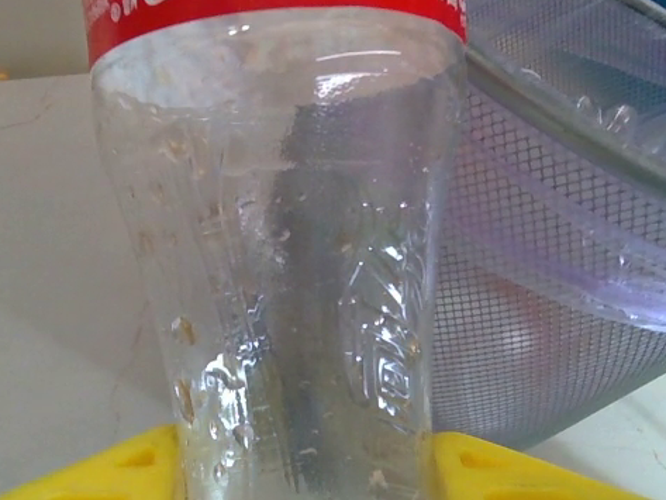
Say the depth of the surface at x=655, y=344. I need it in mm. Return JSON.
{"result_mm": 212}

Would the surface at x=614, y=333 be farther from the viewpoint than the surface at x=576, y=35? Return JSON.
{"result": false}

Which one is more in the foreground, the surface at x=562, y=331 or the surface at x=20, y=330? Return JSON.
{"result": "surface at x=562, y=331"}

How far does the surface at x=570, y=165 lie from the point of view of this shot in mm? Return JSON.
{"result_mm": 162}

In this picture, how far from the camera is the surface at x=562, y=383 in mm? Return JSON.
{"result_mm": 236}

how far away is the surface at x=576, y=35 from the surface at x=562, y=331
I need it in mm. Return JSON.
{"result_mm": 232}

